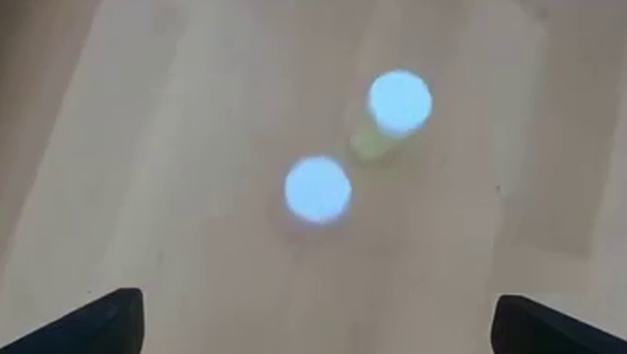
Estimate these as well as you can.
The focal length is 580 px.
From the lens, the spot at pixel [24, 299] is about 27.0 centimeters away.
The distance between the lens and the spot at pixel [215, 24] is 31.3 centimeters.
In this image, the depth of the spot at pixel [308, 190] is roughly 23.6 centimeters.
